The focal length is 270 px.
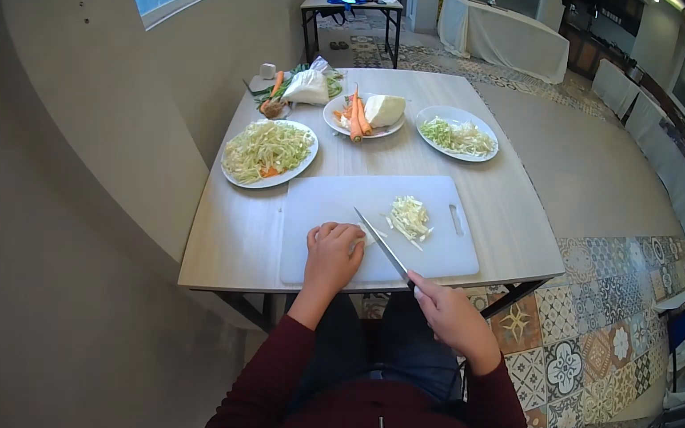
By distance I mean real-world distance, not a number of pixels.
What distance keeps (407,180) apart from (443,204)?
0.093 m

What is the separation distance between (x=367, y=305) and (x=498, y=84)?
2.668 m

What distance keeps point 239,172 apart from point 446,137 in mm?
477

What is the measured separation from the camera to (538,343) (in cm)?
94.6

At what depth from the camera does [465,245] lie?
469mm

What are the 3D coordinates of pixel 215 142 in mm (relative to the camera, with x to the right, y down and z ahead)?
(-339, -197, 666)

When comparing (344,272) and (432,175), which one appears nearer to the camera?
(344,272)

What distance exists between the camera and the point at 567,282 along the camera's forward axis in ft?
3.657

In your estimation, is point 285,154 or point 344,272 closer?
point 344,272

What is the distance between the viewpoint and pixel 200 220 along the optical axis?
1.704 ft

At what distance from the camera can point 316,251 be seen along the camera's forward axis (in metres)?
0.427

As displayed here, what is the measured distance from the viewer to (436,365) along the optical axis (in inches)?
18.24

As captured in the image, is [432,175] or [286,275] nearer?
[286,275]

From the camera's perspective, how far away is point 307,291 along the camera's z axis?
1.287 ft

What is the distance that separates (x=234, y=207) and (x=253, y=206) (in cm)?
4.2

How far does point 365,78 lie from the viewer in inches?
32.98

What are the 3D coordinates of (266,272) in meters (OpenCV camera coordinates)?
(-0.132, 0.100, 0.453)

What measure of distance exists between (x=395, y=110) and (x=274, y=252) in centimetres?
42.4

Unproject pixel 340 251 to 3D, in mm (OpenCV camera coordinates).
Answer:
(-3, 57, 413)

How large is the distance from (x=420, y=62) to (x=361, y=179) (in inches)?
106.13

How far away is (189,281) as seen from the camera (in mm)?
438
